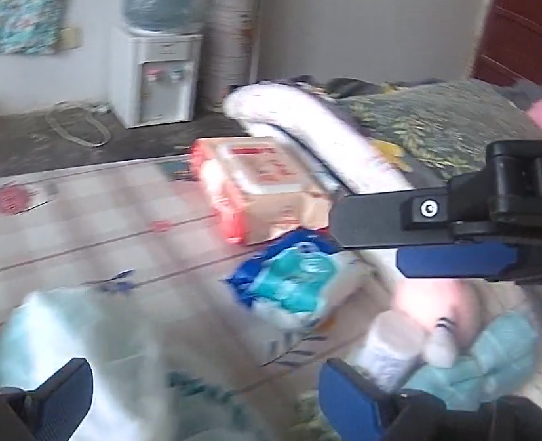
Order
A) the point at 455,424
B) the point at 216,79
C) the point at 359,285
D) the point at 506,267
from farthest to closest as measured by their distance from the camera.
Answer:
the point at 216,79 > the point at 359,285 > the point at 506,267 > the point at 455,424

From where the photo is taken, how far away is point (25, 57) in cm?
159.0

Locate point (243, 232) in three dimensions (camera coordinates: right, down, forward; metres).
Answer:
(-0.028, 0.012, 0.492)

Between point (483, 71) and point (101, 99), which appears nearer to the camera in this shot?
point (101, 99)

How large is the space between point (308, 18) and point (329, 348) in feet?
6.345

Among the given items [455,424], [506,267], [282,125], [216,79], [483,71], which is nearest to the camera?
[455,424]

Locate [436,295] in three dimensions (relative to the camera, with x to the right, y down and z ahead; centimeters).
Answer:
(13.9, 6.0, 38.7)

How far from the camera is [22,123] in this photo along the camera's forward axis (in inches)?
65.65

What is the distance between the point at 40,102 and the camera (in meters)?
1.723

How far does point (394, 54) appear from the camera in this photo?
94.84 inches

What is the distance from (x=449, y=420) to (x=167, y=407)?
0.173 m

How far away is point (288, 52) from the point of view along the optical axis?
2113mm

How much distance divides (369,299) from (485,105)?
1.669 feet

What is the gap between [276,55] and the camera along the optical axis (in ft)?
6.873

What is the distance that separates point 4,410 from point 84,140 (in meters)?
1.681

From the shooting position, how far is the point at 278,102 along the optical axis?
2.235 feet

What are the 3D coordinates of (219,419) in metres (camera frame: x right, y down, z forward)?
(-0.026, 0.107, 0.247)

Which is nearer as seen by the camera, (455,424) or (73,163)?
(455,424)

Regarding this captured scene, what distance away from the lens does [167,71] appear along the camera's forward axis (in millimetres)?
1694

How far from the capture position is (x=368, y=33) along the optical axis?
226.8 cm

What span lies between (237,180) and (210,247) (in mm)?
77

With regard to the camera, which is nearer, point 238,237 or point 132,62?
point 238,237

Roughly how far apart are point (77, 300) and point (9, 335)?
0.058 m
